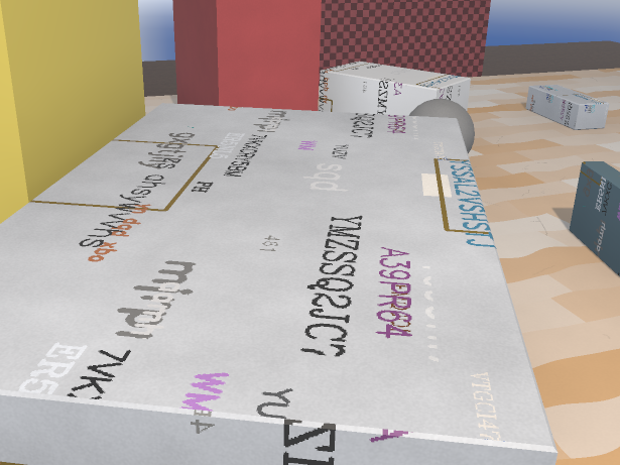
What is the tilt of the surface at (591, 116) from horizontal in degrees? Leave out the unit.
90
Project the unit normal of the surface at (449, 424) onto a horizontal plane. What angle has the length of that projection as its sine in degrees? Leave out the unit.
0
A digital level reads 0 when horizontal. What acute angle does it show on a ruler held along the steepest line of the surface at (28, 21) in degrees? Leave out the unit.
90
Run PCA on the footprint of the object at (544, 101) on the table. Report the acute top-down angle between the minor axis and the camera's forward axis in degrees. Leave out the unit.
74
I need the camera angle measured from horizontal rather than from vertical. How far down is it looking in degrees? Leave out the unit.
24
